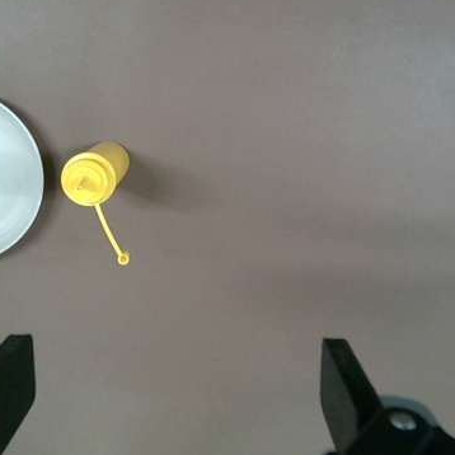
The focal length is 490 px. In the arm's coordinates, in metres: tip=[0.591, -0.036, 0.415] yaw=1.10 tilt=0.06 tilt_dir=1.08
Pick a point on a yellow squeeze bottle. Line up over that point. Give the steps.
Yellow squeeze bottle: at (93, 173)
Where the gripper would land: (180, 179)
Offset right in the image ≈ -0.074 m
Offset up in the image ≈ 0.028 m
Image right, in the arm's axes = (cos(yaw), sin(yaw)) = (cos(1.10), sin(1.10)) = (0.454, 0.891)
Image up, in the arm's axes = (-sin(yaw), cos(yaw)) = (-0.891, 0.454)
Move = offset right × image right + offset up × image up = -0.074 × (0.454, 0.891) + 0.028 × (-0.891, 0.454) = (-0.059, -0.053) m
Goal = tip + move = (0.591, -0.036) + (-0.059, -0.053) = (0.532, -0.089) m
Distance to move = √((-0.059)² + (-0.053)²) = 0.079 m
Lined up before moving (within 0.02 m)? 0.079 ≥ 0.02, so no
